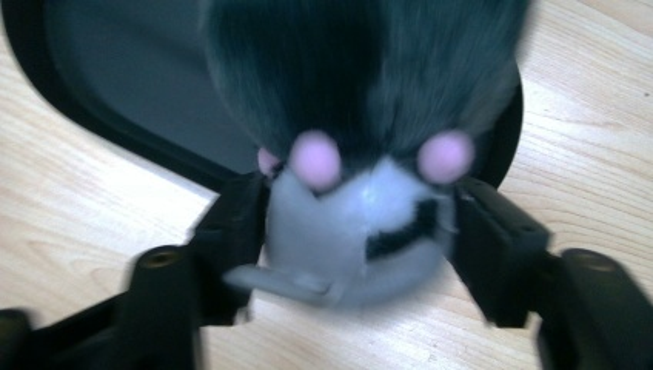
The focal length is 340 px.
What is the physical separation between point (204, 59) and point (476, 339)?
0.822ft

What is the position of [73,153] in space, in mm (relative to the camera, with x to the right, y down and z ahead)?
(-166, -21, 218)

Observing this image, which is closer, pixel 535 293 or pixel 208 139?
pixel 535 293

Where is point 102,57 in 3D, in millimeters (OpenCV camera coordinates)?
(-142, -81, 211)

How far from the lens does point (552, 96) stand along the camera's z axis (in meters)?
0.206

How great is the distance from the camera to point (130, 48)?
210mm

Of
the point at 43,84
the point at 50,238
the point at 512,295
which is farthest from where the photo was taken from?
the point at 50,238

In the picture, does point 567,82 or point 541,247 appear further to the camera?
point 567,82

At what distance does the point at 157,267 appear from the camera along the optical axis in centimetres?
6.7

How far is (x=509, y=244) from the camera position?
0.070 m

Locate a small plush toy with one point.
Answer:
[361,222]

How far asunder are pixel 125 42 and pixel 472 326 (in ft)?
0.940

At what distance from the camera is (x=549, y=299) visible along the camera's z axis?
6.8cm

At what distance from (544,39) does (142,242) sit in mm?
286

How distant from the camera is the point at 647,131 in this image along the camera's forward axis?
206 mm

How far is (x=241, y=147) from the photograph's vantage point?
0.695ft

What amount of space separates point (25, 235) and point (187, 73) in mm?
155

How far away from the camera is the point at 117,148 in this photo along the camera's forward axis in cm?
21.7
